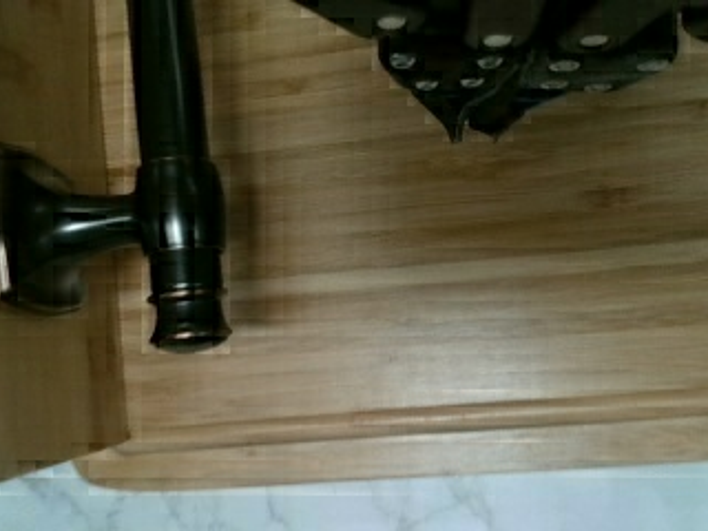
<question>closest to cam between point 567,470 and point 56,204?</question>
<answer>Point 56,204</answer>
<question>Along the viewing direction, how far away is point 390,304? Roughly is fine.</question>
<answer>About 27 cm</answer>
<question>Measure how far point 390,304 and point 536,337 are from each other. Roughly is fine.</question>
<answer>About 6 cm</answer>
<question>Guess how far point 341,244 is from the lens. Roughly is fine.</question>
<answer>About 27 cm</answer>
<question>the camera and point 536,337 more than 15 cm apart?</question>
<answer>Yes</answer>
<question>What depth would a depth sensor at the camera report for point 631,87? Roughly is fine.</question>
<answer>About 26 cm</answer>
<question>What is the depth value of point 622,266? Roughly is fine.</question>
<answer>About 26 cm</answer>
